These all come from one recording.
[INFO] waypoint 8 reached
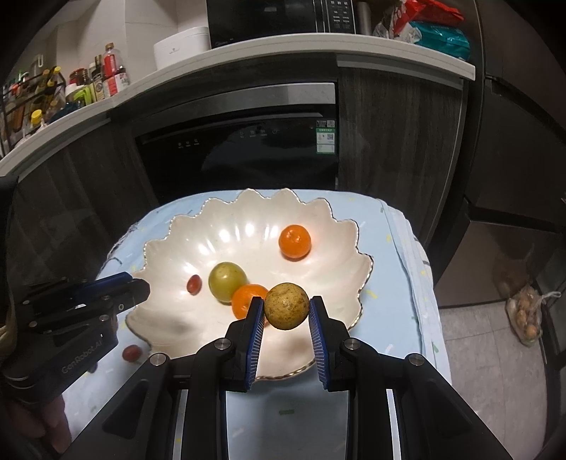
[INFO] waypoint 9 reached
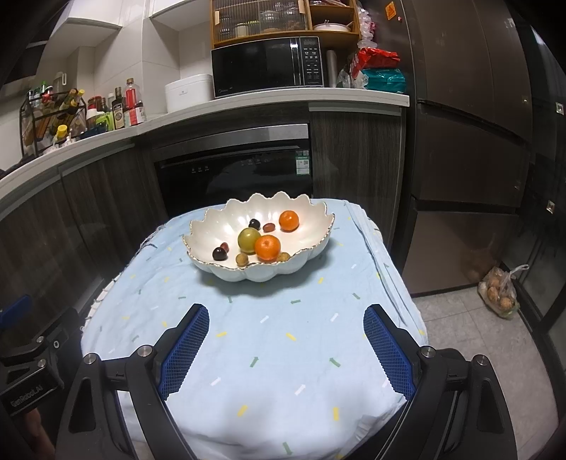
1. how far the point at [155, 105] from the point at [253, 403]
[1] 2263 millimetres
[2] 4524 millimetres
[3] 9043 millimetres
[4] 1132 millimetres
4
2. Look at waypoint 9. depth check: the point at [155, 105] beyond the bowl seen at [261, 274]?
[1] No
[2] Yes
2
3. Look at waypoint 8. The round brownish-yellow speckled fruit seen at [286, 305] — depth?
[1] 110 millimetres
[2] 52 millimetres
1
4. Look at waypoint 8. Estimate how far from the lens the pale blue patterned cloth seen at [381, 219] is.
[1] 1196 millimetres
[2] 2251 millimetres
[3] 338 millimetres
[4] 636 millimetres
3
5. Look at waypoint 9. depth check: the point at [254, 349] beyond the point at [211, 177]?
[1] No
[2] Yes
1
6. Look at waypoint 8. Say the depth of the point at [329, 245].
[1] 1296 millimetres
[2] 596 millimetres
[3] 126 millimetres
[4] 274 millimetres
4
